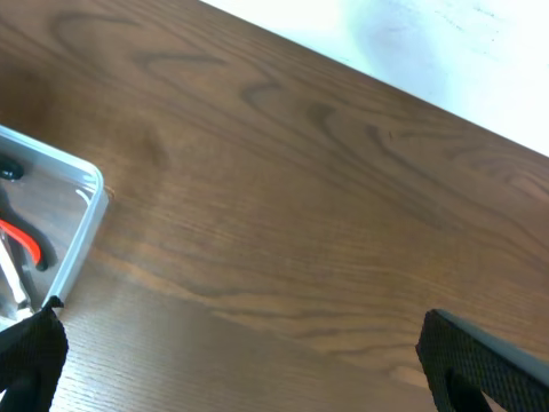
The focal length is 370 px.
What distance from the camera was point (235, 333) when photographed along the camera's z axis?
0.413m

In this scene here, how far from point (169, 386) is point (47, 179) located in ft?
0.863

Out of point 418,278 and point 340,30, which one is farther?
point 418,278

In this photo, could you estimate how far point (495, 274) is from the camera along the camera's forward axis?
50.5 centimetres

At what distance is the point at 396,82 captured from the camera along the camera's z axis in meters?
0.506

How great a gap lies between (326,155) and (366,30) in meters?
0.148

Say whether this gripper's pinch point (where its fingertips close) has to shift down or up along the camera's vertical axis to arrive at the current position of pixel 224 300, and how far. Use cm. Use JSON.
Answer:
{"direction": "down", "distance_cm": 7.2}

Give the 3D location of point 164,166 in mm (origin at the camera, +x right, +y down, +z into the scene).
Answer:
(-129, -46, 423)

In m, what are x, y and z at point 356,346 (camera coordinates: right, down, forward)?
(0.095, 0.164, 0.445)

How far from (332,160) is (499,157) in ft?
0.792

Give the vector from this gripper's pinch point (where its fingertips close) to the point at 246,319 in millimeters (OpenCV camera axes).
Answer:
(-23, 94, 325)

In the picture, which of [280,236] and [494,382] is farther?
[280,236]

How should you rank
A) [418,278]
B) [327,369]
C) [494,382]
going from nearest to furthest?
[494,382] < [327,369] < [418,278]

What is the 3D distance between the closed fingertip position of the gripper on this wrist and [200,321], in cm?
33.4

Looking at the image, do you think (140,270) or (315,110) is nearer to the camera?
(140,270)

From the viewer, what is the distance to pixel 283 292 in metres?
0.434

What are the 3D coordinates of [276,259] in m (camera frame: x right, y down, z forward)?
(0.001, 0.062, 0.438)

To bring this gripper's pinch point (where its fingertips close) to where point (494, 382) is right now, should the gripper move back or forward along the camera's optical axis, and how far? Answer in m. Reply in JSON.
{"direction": "back", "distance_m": 0.024}

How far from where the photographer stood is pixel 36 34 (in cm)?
40.9

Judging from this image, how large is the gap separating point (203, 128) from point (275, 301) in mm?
221

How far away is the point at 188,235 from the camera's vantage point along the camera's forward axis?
0.417 meters

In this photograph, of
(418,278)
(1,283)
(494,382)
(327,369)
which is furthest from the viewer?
(418,278)

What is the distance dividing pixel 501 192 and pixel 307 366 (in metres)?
0.348

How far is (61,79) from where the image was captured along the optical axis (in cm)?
40.9

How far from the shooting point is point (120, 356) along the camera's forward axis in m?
0.381

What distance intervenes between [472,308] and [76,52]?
0.580 m

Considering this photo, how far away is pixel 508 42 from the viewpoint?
0.392 meters
